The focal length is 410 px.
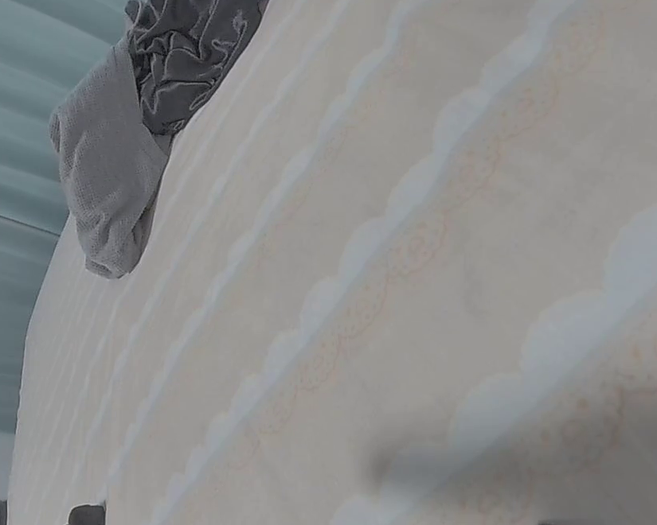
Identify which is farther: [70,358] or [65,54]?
[65,54]

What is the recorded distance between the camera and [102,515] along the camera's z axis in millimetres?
276

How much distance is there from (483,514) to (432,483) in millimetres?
17

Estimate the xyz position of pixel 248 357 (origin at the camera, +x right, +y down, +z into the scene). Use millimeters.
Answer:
(-37, 43, 186)

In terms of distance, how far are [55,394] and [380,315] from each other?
2.146 feet

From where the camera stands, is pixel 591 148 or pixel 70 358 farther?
pixel 70 358

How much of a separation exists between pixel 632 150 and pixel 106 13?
155.4cm

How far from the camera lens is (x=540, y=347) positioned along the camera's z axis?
0.094 m

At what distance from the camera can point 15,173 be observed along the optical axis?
4.387 ft

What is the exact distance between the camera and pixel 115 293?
40.8 cm

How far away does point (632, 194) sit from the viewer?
0.293 ft

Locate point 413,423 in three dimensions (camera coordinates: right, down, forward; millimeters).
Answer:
(25, 46, 112)

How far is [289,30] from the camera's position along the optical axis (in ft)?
0.949

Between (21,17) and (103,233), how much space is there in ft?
4.264

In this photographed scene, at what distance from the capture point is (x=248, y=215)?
231 millimetres

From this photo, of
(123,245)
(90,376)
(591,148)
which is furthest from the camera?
(90,376)

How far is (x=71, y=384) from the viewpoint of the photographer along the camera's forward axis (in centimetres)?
48.1

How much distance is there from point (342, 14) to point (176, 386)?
244 millimetres

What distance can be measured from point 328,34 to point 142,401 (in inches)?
10.64

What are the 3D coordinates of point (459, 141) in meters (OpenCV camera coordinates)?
(0.044, -0.042, 0.136)

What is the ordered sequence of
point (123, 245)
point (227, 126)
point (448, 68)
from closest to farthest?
point (448, 68) → point (227, 126) → point (123, 245)

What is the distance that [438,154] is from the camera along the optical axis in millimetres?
141
